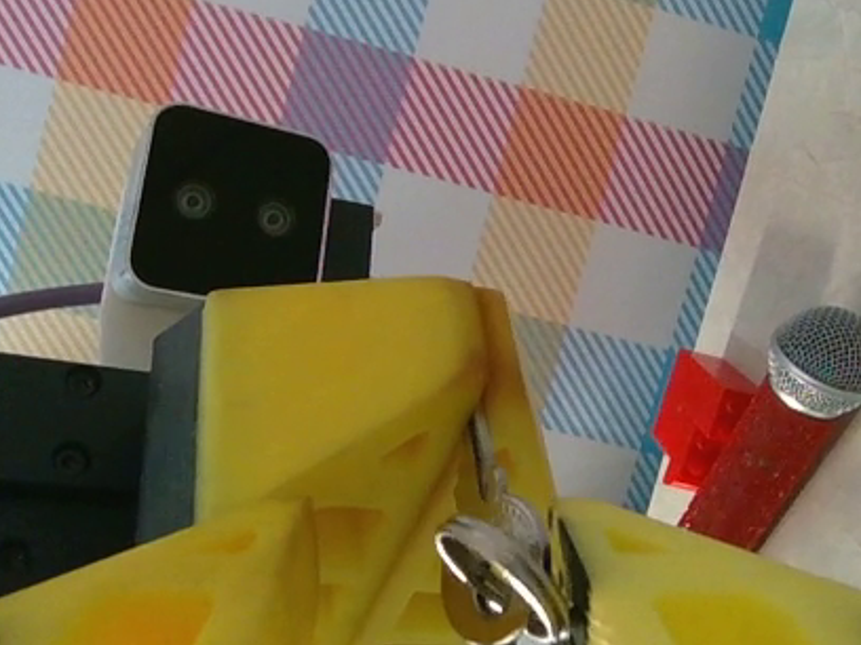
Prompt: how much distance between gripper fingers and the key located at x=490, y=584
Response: My estimate: 1.2cm.

